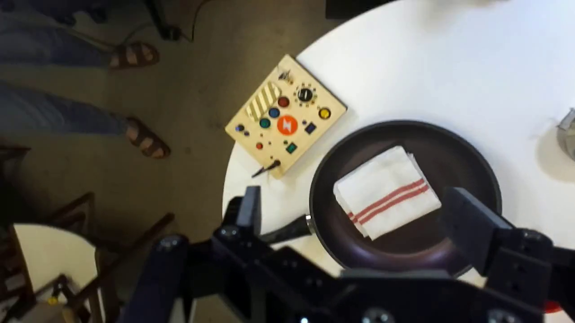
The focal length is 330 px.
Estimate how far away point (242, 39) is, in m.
1.612
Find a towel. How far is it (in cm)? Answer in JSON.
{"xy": [386, 193], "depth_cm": 60.1}
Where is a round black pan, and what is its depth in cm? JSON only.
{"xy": [463, 165], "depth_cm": 57.5}
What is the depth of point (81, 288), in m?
1.268
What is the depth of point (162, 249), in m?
0.107
